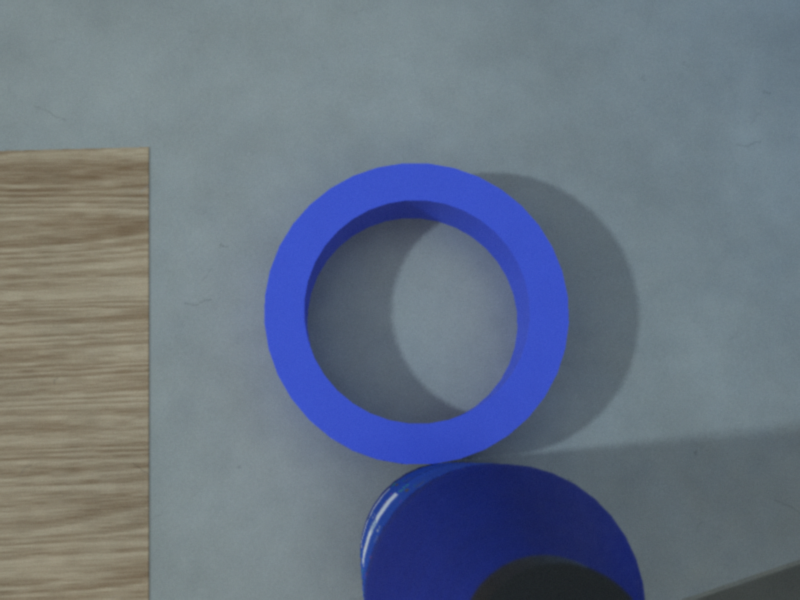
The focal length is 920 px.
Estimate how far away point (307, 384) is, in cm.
30.1
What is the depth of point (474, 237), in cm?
33.6
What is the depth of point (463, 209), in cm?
31.4
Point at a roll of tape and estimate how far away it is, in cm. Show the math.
Location: (472, 218)
Edges: (265, 313), (567, 313)
Apparent span = 567 - 265 = 302 px
Physical span ~ 10.1 cm
Depth = focal length * physical span / apparent span = 920 * 10.1 / 302 = 30.8 cm
